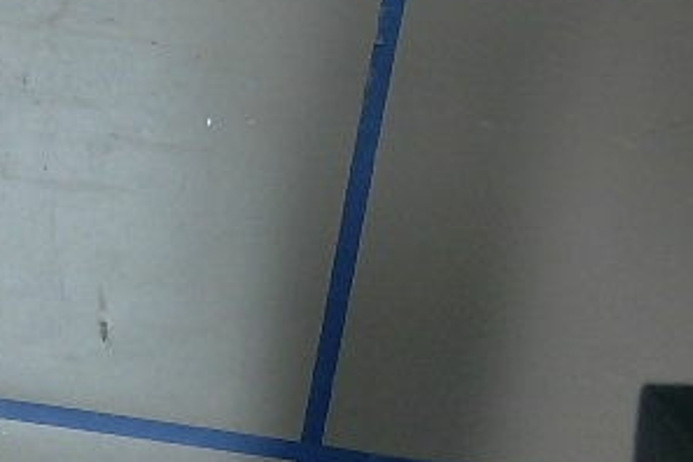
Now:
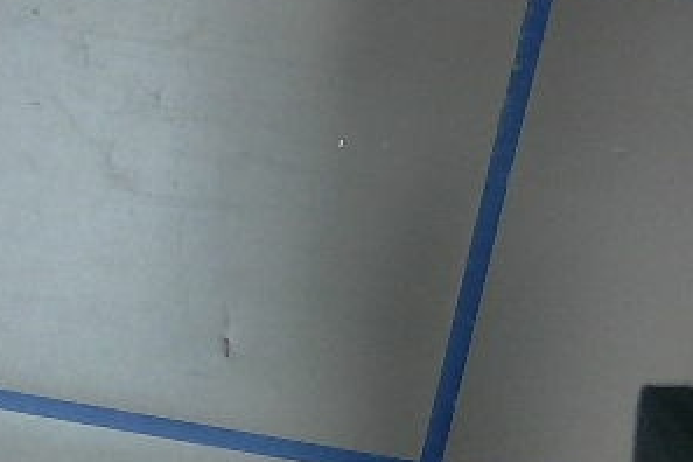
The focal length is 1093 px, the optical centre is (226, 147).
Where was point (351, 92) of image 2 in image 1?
[216, 71]
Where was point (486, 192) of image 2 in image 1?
[354, 168]
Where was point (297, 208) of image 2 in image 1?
[168, 189]
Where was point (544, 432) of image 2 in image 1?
[424, 408]
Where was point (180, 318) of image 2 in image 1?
[57, 302]
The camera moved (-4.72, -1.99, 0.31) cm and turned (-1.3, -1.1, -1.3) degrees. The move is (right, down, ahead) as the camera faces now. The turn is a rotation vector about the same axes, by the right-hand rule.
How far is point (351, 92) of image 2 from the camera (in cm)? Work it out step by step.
Match in image 1: (216, 71)
Lens distortion: small
Corrected for the turn = (216, 71) rotated by (1.3, 1.1, 1.3) degrees = (239, 46)
Parallax in x = 239 − 351 = -112 px
Pixels from centre = 239 − 226 = 13 px
Depth = (focal length × move right − pixels from centre × move ahead) / parallax = (1093 × (-4.72) − 13 × 0.31) / (-112) = (-5158.96 − 4.03) / (-112) = -5162.99 / (-112) = 46.1 cm
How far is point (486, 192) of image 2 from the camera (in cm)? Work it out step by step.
Match in image 1: (354, 168)
Lens distortion: small
Corrected for the turn = (354, 168) rotated by (1.3, 1.1, 1.3) degrees = (375, 146)
Parallax in x = 375 − 486 = -111 px
Pixels from centre = 375 − 226 = 149 px
Depth = (focal length × move right − pixels from centre × move ahead) / parallax = (1093 × (-4.72) − 149 × 0.31) / (-111) = (-5158.96 − 46.19) / (-111) = -5205.15 / (-111) = 46.9 cm
